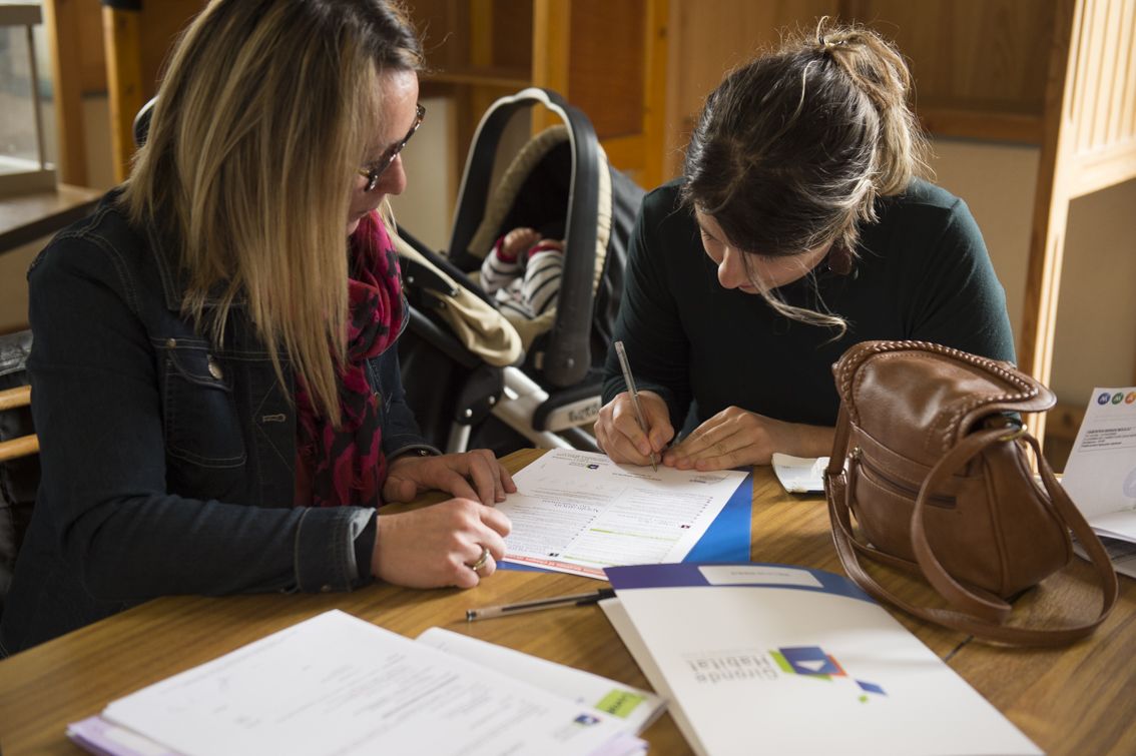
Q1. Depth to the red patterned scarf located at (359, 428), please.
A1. Approximately 171.3 cm

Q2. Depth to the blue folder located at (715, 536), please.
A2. Approximately 153.5 cm

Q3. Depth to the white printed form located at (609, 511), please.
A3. Approximately 158.9 cm

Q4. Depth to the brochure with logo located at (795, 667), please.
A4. Approximately 131.2 cm

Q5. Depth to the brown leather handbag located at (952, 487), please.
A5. Approximately 139.2 cm

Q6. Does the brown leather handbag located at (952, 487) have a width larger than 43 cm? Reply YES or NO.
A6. NO

